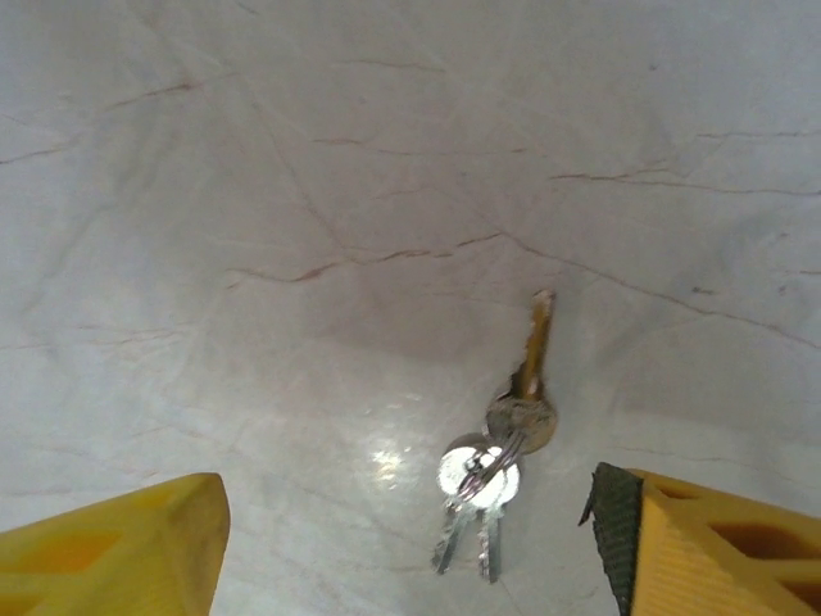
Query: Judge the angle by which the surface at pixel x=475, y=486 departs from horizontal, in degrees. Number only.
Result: 6
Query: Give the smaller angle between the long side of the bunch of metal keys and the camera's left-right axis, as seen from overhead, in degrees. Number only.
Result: 76
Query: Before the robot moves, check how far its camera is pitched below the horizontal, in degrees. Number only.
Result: 72
